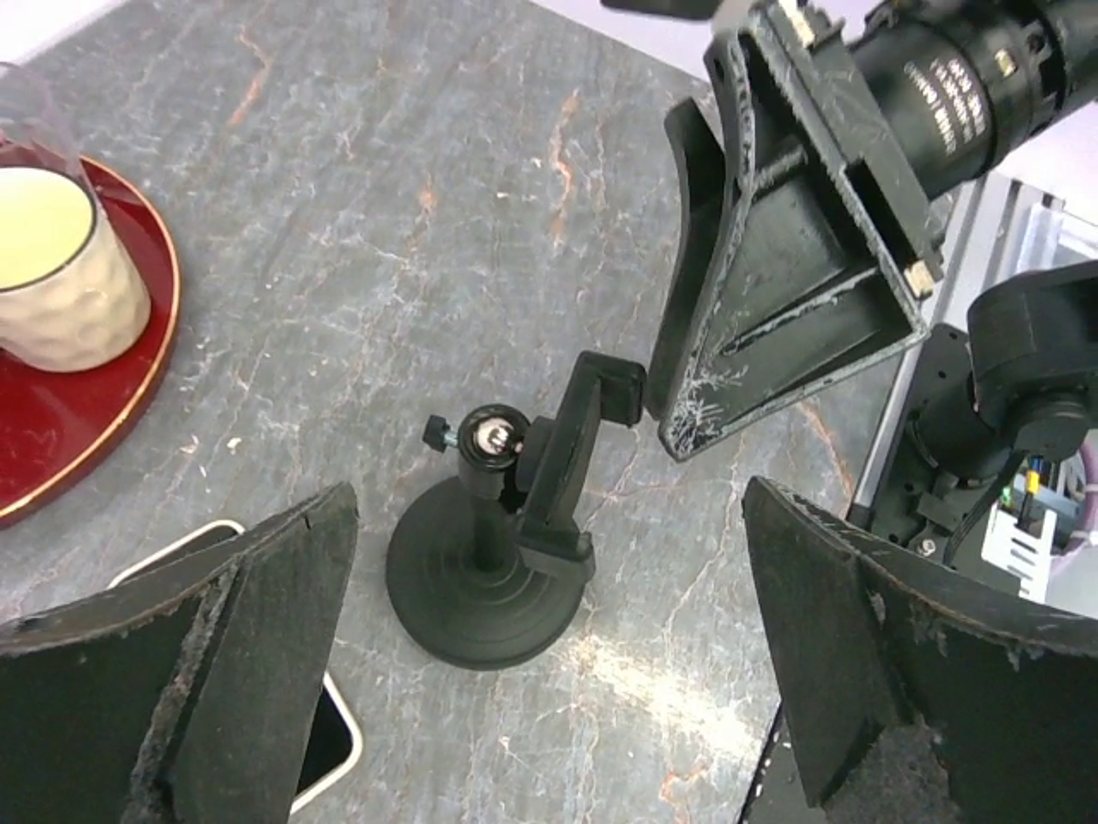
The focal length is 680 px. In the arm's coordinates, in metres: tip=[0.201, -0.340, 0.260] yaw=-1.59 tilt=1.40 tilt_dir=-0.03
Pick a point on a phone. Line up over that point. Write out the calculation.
Phone: pixel (333, 751)
Where the gripper would land: (513, 675)
Error right in the picture ≈ -0.086 m
Error up in the picture ≈ -0.039 m
Picture right, in the arm's axes = (cos(yaw), sin(yaw)) = (cos(-1.59), sin(-1.59)) = (-0.019, -1.000)
Picture up, in the arm's axes = (-sin(yaw), cos(yaw)) = (1.000, -0.019)
Move = error right × picture right + error up × picture up = -0.086 × (-0.019, -1.000) + (-0.039) × (1.000, -0.019) = (-0.037, 0.087) m
New position = tip + move = (0.201, -0.340) + (-0.037, 0.087) = (0.164, -0.253) m
Distance to move = √((-0.037)² + 0.087²) = 0.095 m
Lined up already (within 0.02 m)? 0.095 ≥ 0.02, so no
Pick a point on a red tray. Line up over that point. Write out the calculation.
Red tray: pixel (62, 419)
Where the gripper would land: (513, 675)
Error right in the picture ≈ -0.269 m
Error up in the picture ≈ 0.134 m
Picture right, in the arm's axes = (cos(yaw), sin(yaw)) = (cos(-1.59), sin(-1.59)) = (-0.019, -1.000)
Picture up, in the arm's axes = (-sin(yaw), cos(yaw)) = (1.000, -0.019)
Move = error right × picture right + error up × picture up = -0.269 × (-0.019, -1.000) + 0.134 × (1.000, -0.019) = (0.139, 0.266) m
New position = tip + move = (0.201, -0.340) + (0.139, 0.266) = (0.340, -0.074) m
Distance to move = √(0.139² + 0.266²) = 0.300 m
Lined up already (within 0.02 m)? 0.300 ≥ 0.02, so no
